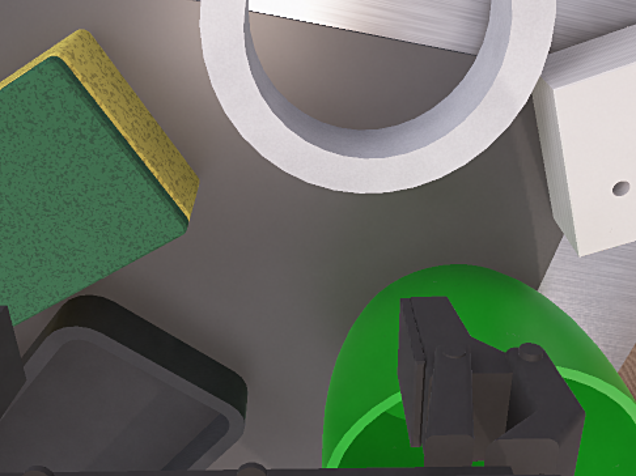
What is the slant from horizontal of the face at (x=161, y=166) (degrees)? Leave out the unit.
89
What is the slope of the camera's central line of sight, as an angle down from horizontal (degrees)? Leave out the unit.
59
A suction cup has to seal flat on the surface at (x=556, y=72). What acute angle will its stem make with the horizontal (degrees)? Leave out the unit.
0
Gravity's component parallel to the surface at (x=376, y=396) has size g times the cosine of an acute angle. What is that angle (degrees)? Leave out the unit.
1
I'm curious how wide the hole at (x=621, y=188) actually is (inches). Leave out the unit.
0.2
